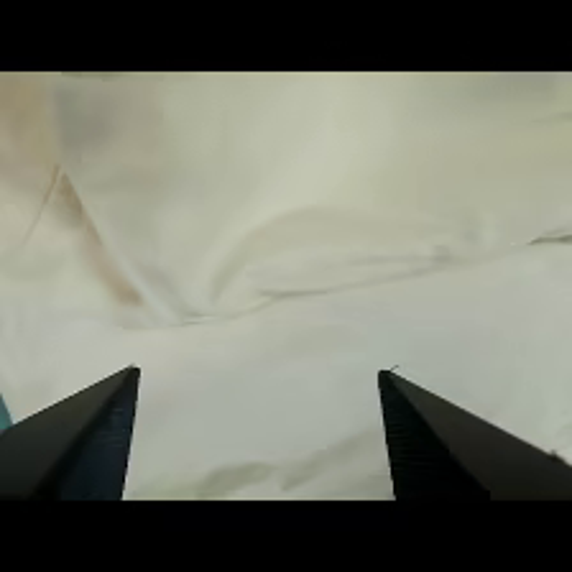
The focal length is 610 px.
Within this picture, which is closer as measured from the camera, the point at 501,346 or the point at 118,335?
the point at 118,335

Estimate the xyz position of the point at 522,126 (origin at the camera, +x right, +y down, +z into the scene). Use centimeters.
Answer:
(10.4, -6.9, 25.0)

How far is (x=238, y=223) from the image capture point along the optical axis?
22.4cm

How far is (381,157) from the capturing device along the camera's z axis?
23.2 cm

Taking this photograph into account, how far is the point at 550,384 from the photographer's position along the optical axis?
37.2 cm

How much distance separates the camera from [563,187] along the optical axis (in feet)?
0.918

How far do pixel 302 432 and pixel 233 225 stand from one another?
12.7cm

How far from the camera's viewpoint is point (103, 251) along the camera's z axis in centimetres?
21.0

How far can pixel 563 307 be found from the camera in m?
0.332

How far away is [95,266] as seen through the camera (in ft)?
0.696

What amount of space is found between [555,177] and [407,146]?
86 mm

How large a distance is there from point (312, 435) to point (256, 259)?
115 mm

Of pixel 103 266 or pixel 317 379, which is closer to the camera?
pixel 103 266

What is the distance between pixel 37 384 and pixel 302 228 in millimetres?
116

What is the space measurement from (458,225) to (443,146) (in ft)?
0.136

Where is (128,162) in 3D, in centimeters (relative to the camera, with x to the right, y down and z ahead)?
(-4.4, -4.3, 19.6)

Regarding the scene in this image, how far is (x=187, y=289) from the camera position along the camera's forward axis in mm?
232

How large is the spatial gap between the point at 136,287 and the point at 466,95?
0.143 m

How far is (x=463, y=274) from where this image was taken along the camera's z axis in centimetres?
28.6

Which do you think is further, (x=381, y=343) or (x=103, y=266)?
(x=381, y=343)

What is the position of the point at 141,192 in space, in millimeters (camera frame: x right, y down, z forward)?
(-41, -34, 203)
